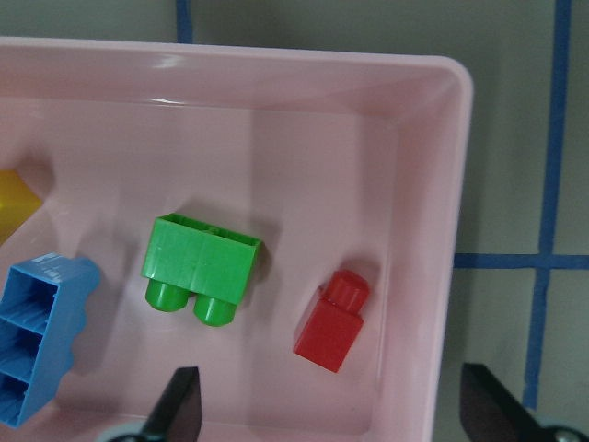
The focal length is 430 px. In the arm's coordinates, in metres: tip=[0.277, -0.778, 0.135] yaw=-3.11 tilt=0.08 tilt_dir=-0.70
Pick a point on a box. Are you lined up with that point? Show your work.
Box: pixel (326, 156)
Spot straight below the gripper: (326, 309)
Error right in the image ~ 0.001 m
Error up in the image ~ 0.096 m
Image right, in the arm's axes = (cos(yaw), sin(yaw)) = (cos(-3.11), sin(-3.11)) = (-1.000, -0.032)
Image up, in the arm's axes = (-sin(yaw), cos(yaw)) = (0.032, -1.000)
Move = error right * image right + error up * image up = 0.001 * (-1.000, -0.032) + 0.096 * (0.032, -1.000) = (0.002, -0.096) m
New position = tip + move = (0.277, -0.778) + (0.002, -0.096) = (0.279, -0.874) m
Length of the move = sqrt(0.002**2 + (-0.096)**2) = 0.096 m
Lined up (within 0.02 m)? 0.096 >= 0.02, so no
